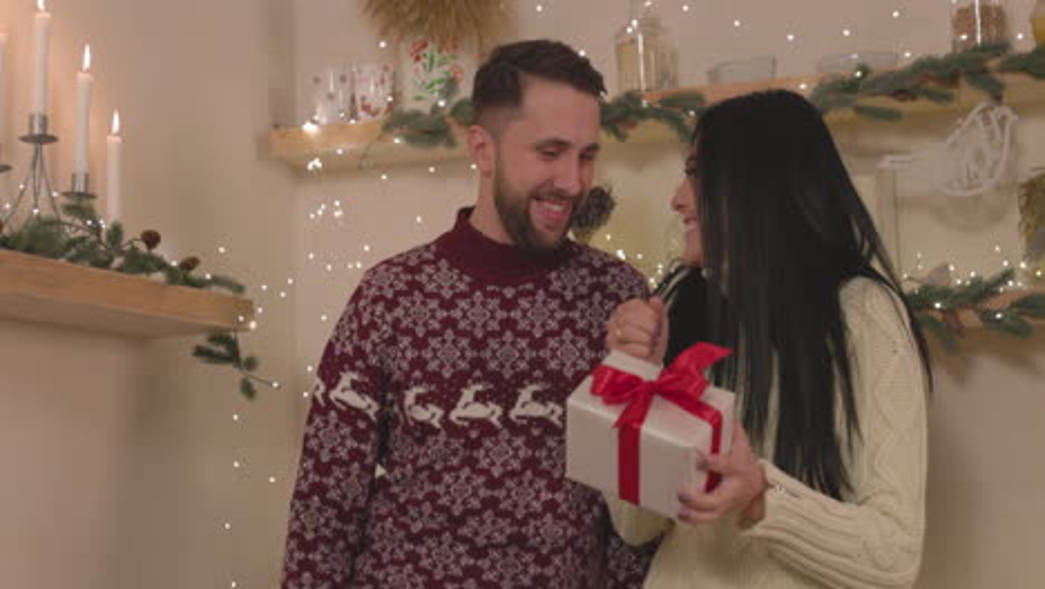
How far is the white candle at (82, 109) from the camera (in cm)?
193.0
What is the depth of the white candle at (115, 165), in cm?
202.0
